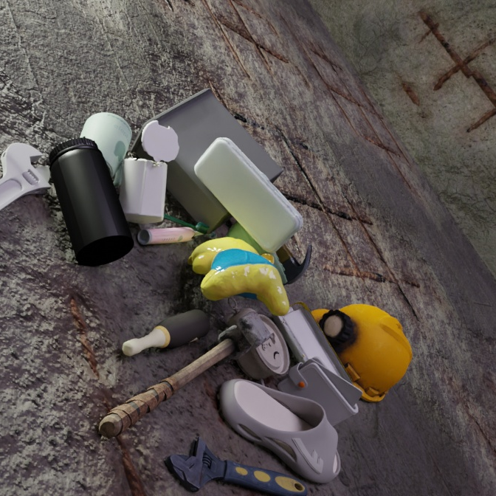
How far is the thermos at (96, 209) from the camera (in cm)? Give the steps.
Edges: (69, 139), (109, 263)
Real size across the line of sight ≈ 19.3 cm
Apparent size = √((109 - 69)² + (263 - 139)²) = 130 px
Focal length ≈ 680 px
Distance = focal length × real size / apparent size = 680 × 19.3 / 130 = 101.0 cm
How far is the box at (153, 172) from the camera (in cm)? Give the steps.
Edges: (157, 120), (133, 223)
Real size across the line of sight ≈ 17.2 cm
Apparent size = √((157 - 133)² + (223 - 120)²) = 106 px
Distance = focal length × real size / apparent size = 680 × 17.2 / 106 = 110.3 cm
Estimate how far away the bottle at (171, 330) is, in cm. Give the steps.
Edges: (121, 350), (209, 318)
Real size across the line of sight ≈ 13.6 cm
Apparent size = √((209 - 121)² + (350 - 318)²) = 94 px
Distance = focal length × real size / apparent size = 680 × 13.6 / 94 = 98.4 cm
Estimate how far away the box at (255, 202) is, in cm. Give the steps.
Edges: (206, 149), (288, 240)
Real size across the line of sight ≈ 21.4 cm
Apparent size = √((288 - 206)² + (240 - 149)²) = 122 px
Distance = focal length × real size / apparent size = 680 × 21.4 / 122 = 119.3 cm
